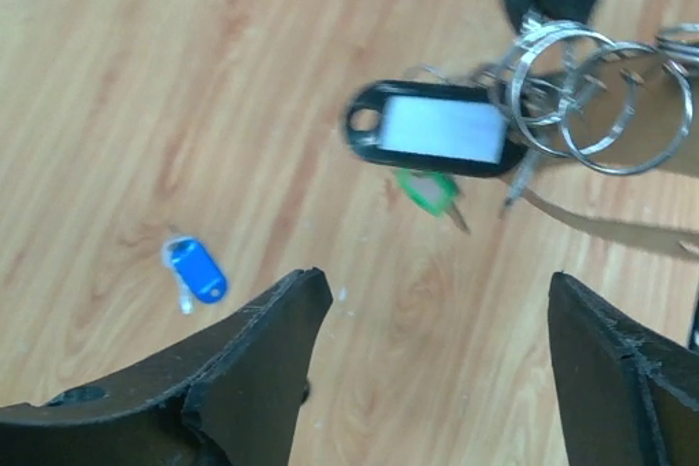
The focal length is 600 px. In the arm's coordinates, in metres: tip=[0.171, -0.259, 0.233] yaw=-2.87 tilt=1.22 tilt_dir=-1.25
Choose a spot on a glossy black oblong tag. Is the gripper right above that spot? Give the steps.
Glossy black oblong tag: at (431, 128)
Where the gripper would land: (485, 361)
Gap right in the image ≈ 0.003 m
Gap up in the image ≈ 0.031 m
Image right, in the arm's axes = (cos(yaw), sin(yaw)) = (cos(-2.87), sin(-2.87)) = (-0.963, -0.268)
Image up, in the arm's axes = (-sin(yaw), cos(yaw)) = (0.268, -0.963)
Move = gap right × image right + gap up × image up = 0.003 × (-0.963, -0.268) + 0.031 × (0.268, -0.963) = (0.005, -0.031) m
Target = tip + move = (0.171, -0.259) + (0.005, -0.031) = (0.176, -0.290) m
Length of the move = √(0.005² + (-0.031)²) = 0.031 m
Lined up (within 0.02 m)? 0.031 ≥ 0.02, so no
